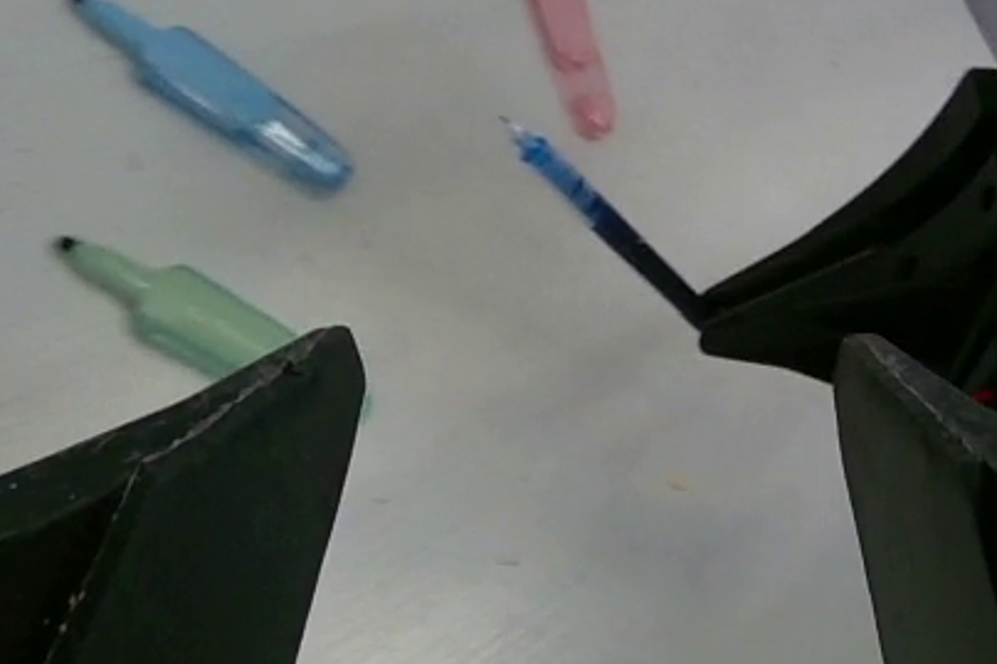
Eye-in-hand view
[request] Say how far the tool tip is from the pale blue pen @ 183,67. No need to be exact. Tell me briefly.
[reply] 270 mm from the fingertips.
[request] what is distance of the pale green pen @ 188,314 to the camera
No need to be exact. Tell me briefly.
[reply] Close to 326 mm.
[request] lateral offset of the pale green pen @ 188,314 from the gripper fingers? No need to be exact. Tell me briefly.
[reply] Roughly 144 mm left.
